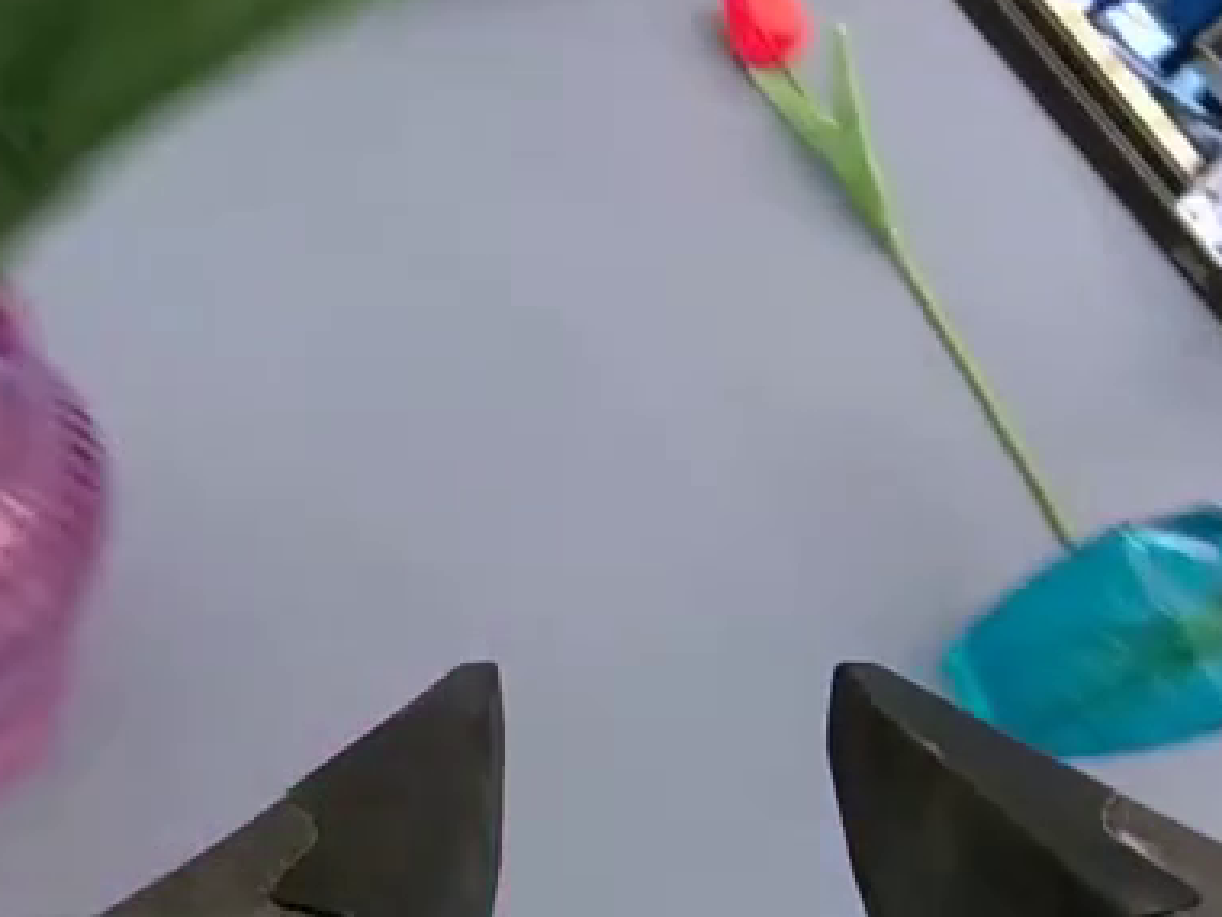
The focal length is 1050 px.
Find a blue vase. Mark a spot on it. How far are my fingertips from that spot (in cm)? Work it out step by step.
Where the fingertips would meet: at (669, 717), depth ≈ 11.0 cm
Blue vase: at (1136, 651), depth ≈ 31.8 cm
Ahead = object depth − fingertip depth = 31.8 − 11.0 = 20.8 cm
Right of the fingertips ≈ 16.3 cm
Down from the fingertips ≈ 1.7 cm
Straight-line distance = √(ahead² + right² + down²) = √(20.8² + 16.3² + 1.7²) = 26.5 cm
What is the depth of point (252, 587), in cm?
27.1
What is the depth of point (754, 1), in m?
0.492
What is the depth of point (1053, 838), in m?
0.068
